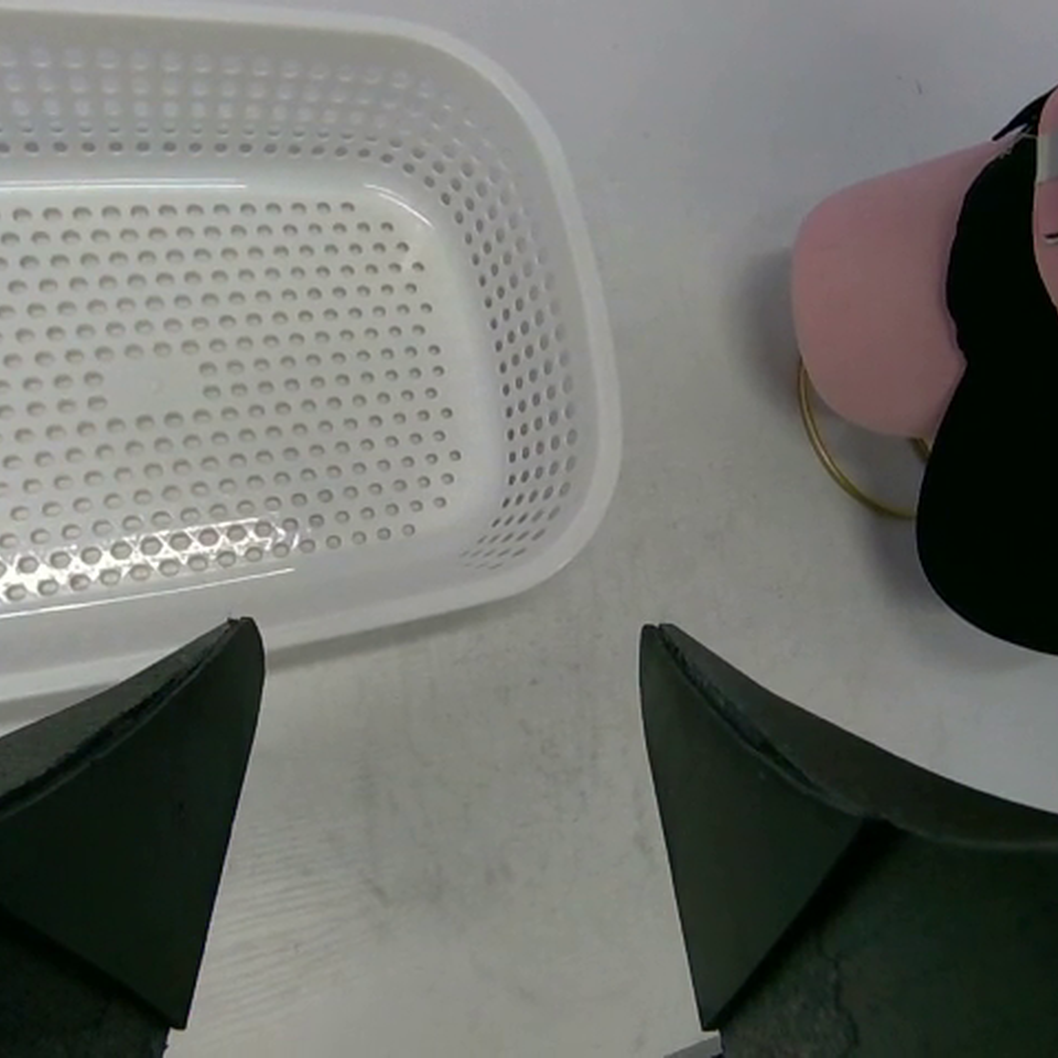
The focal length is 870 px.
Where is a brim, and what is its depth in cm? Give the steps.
Location: (880, 353)
Edges: (857, 423), (905, 170)
Size in the image = sqrt((905 - 857)^2 + (423 - 170)^2) = 258 px
True size: about 11.9 cm
Depth = focal length * true size / size in the image = 870 * 11.9 / 258 = 40.1 cm
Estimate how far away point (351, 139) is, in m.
0.398
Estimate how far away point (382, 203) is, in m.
0.423
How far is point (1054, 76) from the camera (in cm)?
62.4
